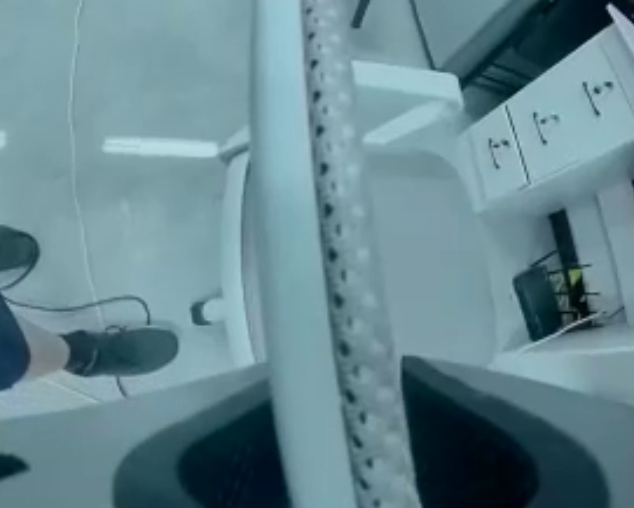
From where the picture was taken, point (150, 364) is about 73.0 cm away.
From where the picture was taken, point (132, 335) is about 71.7 cm away.
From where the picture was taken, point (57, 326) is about 70.4 cm away.
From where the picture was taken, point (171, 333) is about 77.5 cm away.
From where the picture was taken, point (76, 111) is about 78.4 cm away.
